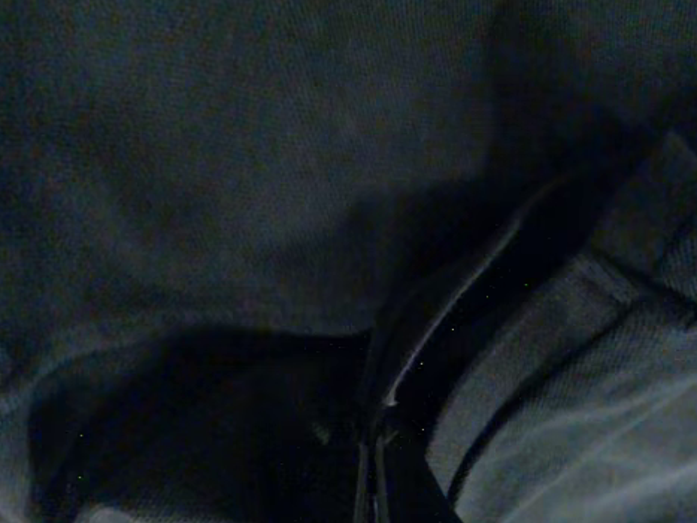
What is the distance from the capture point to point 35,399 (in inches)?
3.97

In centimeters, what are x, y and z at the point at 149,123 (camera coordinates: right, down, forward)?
(-3.4, -2.4, 8.5)

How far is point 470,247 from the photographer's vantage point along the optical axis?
0.362 feet

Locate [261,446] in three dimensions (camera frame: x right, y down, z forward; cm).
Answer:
(-1.8, 3.8, 10.1)

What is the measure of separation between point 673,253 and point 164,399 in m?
0.11

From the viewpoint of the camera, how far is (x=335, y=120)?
0.09 metres

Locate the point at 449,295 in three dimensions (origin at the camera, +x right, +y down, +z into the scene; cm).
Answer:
(2.1, 0.7, 10.1)

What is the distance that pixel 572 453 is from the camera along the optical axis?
13.4cm

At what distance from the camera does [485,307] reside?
10.6 centimetres

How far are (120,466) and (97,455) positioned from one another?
1.1cm

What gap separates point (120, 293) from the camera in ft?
0.32

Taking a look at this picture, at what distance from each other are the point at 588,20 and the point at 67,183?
105mm

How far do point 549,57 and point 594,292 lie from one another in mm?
49

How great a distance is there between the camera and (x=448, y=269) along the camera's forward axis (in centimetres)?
10.6

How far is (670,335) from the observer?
91 millimetres

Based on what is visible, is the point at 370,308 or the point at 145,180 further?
the point at 370,308

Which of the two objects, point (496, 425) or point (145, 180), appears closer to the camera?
point (145, 180)

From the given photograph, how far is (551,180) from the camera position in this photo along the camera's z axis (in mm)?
107

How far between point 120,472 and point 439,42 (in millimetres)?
102
